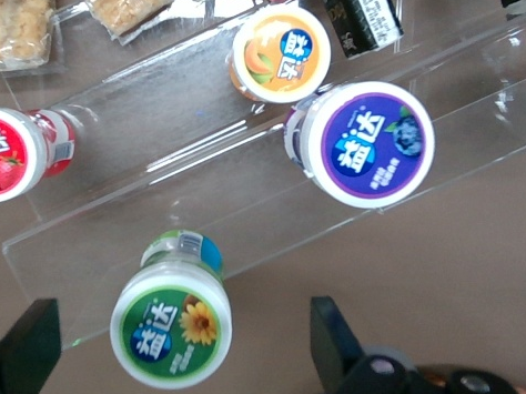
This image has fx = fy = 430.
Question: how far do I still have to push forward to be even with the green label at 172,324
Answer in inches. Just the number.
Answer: 1.2

